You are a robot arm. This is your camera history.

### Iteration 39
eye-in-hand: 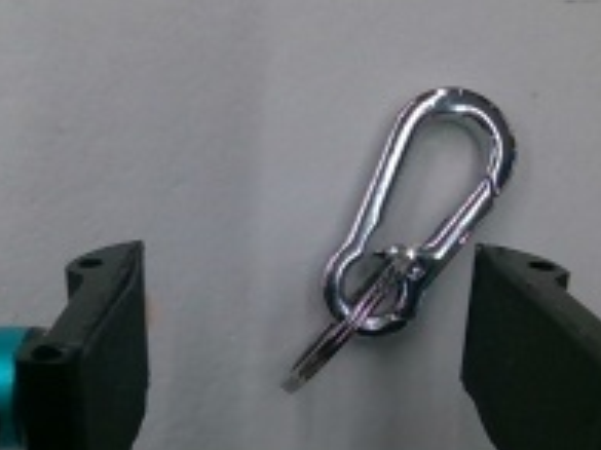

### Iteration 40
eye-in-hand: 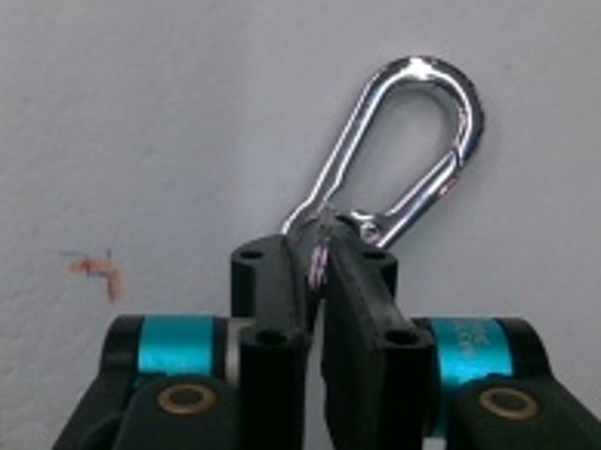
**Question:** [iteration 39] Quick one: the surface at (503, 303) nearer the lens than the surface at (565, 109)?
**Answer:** Yes

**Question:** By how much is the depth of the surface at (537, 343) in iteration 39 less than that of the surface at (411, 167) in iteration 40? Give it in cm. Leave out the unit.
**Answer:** 4.6

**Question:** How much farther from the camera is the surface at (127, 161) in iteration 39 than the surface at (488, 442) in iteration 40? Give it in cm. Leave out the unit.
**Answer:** 6.2

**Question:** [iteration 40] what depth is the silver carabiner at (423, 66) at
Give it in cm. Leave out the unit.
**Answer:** 12.8

